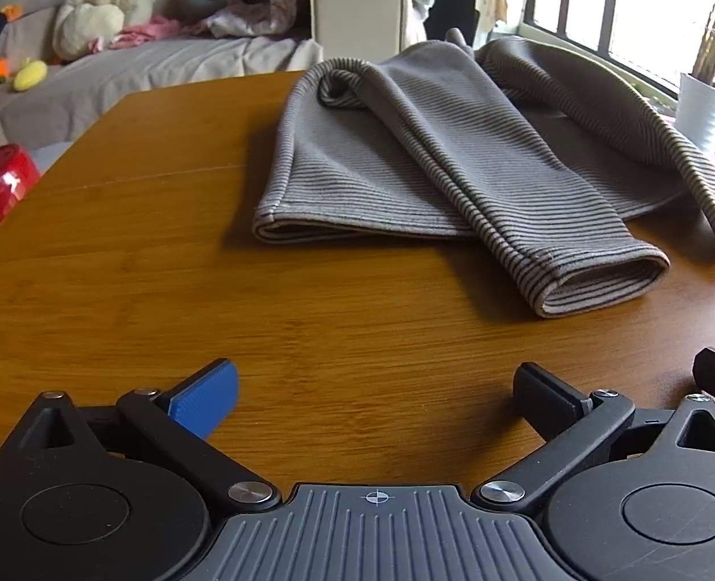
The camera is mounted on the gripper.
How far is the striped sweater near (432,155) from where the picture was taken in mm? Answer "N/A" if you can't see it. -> 253
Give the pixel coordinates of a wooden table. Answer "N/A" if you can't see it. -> (146,287)
